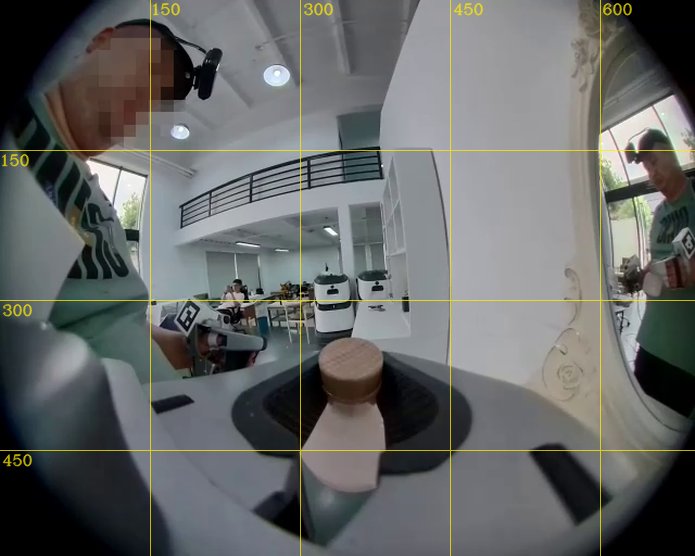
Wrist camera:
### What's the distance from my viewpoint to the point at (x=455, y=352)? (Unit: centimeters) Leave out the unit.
81.0

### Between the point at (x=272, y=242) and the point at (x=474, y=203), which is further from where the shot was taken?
point at (x=272, y=242)

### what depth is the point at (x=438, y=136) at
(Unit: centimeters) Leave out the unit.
69.5

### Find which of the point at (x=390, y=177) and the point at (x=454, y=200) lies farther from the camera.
point at (x=390, y=177)

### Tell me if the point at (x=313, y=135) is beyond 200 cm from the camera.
Yep

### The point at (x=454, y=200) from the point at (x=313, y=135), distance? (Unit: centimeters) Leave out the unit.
414.3

